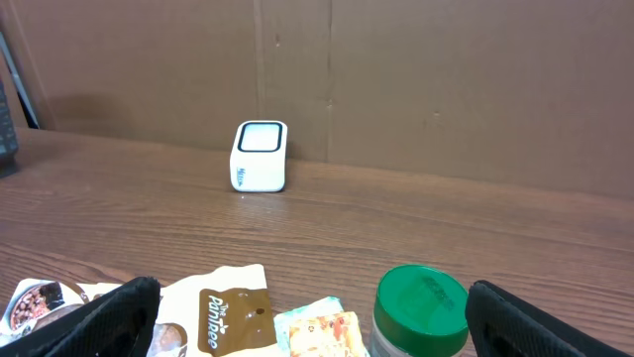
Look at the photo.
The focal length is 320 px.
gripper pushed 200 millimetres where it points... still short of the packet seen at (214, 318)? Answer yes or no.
no

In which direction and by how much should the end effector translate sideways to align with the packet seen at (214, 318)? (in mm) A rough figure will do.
left 87 millimetres

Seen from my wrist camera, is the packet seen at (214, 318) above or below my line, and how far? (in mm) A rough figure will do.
down 156 millimetres

